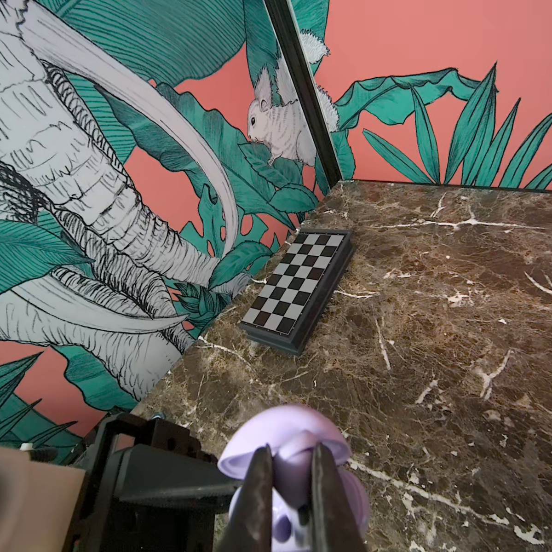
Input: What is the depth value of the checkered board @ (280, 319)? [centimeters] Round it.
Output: 53 centimeters
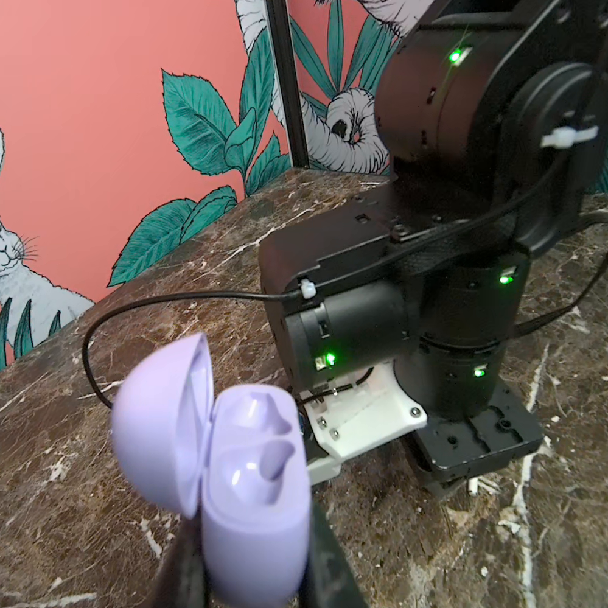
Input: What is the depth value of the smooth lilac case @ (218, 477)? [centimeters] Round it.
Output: 7 centimeters
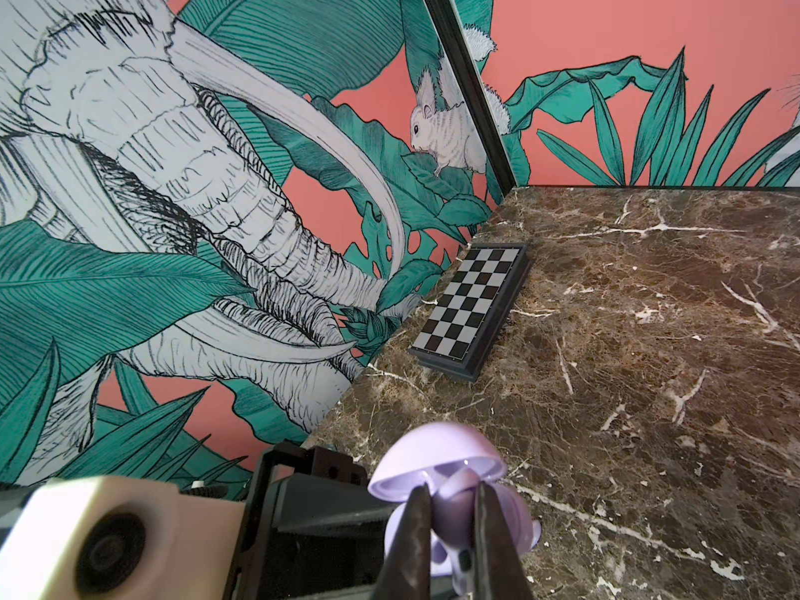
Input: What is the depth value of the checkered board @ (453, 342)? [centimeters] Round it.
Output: 53 centimeters
